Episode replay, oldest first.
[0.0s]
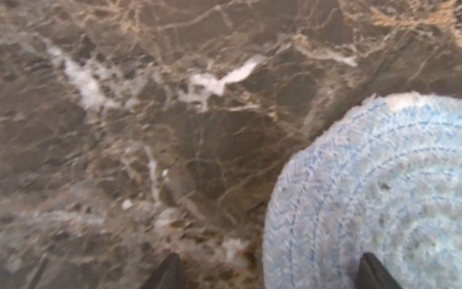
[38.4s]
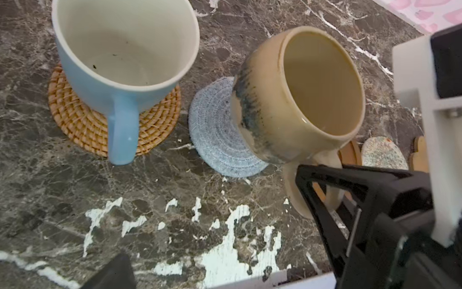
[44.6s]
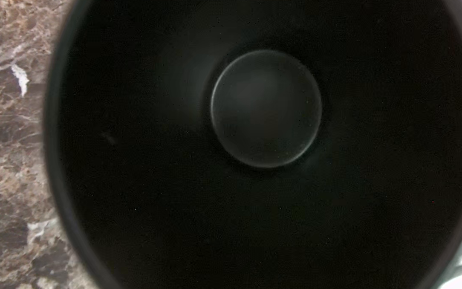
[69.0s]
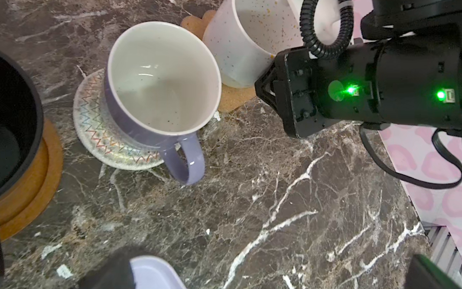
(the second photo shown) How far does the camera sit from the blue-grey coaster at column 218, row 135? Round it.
30 cm
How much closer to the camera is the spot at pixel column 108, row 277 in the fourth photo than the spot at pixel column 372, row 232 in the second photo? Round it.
3 cm
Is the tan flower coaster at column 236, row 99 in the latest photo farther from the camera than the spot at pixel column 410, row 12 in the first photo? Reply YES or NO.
YES
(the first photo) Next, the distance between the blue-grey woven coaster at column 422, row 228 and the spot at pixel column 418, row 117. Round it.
3 cm
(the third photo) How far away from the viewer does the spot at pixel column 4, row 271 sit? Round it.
19 cm
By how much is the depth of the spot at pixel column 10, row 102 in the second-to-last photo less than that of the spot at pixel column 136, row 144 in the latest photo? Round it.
8 cm
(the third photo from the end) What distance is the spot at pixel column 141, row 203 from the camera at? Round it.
27 cm
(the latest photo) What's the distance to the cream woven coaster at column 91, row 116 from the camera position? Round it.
28 cm
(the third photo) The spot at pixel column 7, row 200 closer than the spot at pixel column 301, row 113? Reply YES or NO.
NO
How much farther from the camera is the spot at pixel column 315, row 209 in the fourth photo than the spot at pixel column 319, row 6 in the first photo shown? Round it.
29 cm
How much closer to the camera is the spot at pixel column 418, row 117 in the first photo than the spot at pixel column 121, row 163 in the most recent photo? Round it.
19 cm
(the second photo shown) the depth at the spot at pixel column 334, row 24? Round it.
43 cm
